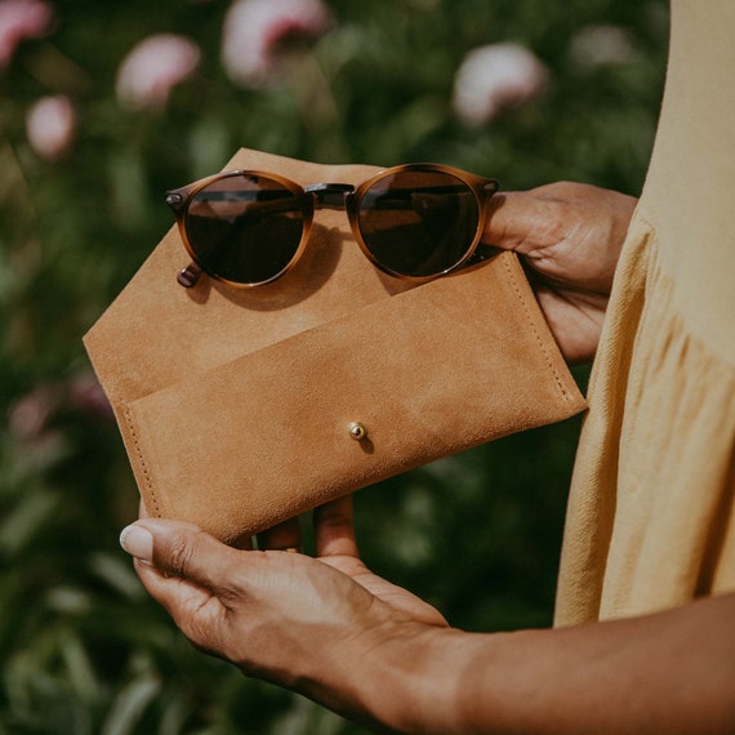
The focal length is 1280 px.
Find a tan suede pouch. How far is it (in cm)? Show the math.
Location: (317, 374)
Edge pixels: (112, 397), (553, 343)
Size in the image = sqrt((553 - 112)^2 + (397 - 343)^2) = 444 px
True size: about 18.1 cm
Depth = focal length * true size / size in the image = 1280 * 18.1 / 444 = 52.2 cm
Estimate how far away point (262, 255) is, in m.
0.537
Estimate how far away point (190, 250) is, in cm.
53.5
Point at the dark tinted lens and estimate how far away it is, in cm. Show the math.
Location: (418, 222)
Edge pixels: (359, 223), (479, 218)
Size in the image = sqrt((479 - 359)^2 + (223 - 218)^2) = 120 px
True size: about 5.0 cm
Depth = focal length * true size / size in the image = 1280 * 5.0 / 120 = 53.3 cm
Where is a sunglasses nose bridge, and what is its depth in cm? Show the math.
Location: (329, 195)
Edge pixels: (304, 190), (350, 194)
Size in the image = sqrt((350 - 304)^2 + (194 - 190)^2) = 46 px
True size: about 1.9 cm
Depth = focal length * true size / size in the image = 1280 * 1.9 / 46 = 52.9 cm
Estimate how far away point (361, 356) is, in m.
0.522
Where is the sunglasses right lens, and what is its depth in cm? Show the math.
Location: (245, 227)
Edge pixels: (187, 232), (303, 223)
Size in the image = sqrt((303 - 187)^2 + (232 - 223)^2) = 116 px
True size: about 4.9 cm
Depth = focal length * true size / size in the image = 1280 * 4.9 / 116 = 54.1 cm
